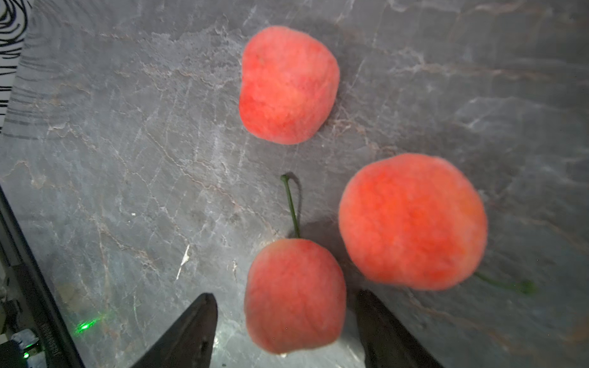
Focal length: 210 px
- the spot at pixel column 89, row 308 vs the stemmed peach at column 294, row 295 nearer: The stemmed peach at column 294, row 295
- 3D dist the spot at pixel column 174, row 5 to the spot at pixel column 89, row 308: 0.25 m
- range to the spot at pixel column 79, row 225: 0.19 m
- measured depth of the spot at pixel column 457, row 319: 0.09 m
